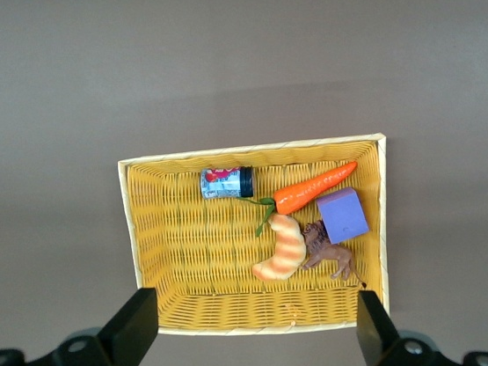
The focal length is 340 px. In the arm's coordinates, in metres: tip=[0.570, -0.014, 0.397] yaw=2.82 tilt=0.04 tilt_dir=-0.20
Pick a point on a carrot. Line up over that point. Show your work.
Carrot: pixel (290, 198)
Where the gripper would land: (285, 181)
Error right in the picture ≈ 0.009 m
Error up in the picture ≈ -0.021 m
Picture right, in the arm's axes = (cos(yaw), sin(yaw)) = (cos(2.82), sin(2.82)) = (-0.949, 0.316)
Picture up, in the arm's axes = (-sin(yaw), cos(yaw)) = (-0.316, -0.949)
Move = error right × picture right + error up × picture up = 0.009 × (-0.949, 0.316) + (-0.021) × (-0.316, -0.949) = (-0.002, 0.023) m
Target = tip + move = (0.570, -0.014) + (-0.002, 0.023) = (0.568, 0.009) m
Length of the move = √((-0.002)² + 0.023²) = 0.023 m
Lined up before the move (within 0.02 m)? 0.023 ≥ 0.02, so no
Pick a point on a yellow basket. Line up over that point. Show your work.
Yellow basket: pixel (196, 247)
Where the gripper would land: (285, 181)
Error right in the picture ≈ -0.151 m
Error up in the picture ≈ -0.110 m
Picture right, in the arm's axes = (cos(yaw), sin(yaw)) = (cos(2.82), sin(2.82)) = (-0.949, 0.316)
Picture up, in the arm's axes = (-sin(yaw), cos(yaw)) = (-0.316, -0.949)
Move = error right × picture right + error up × picture up = -0.151 × (-0.949, 0.316) + (-0.110) × (-0.316, -0.949) = (0.178, 0.057) m
Target = tip + move = (0.570, -0.014) + (0.178, 0.057) = (0.748, 0.043) m
Length of the move = √(0.178² + 0.057²) = 0.187 m
Lined up before the move (within 0.02 m)? 0.187 ≥ 0.02, so no
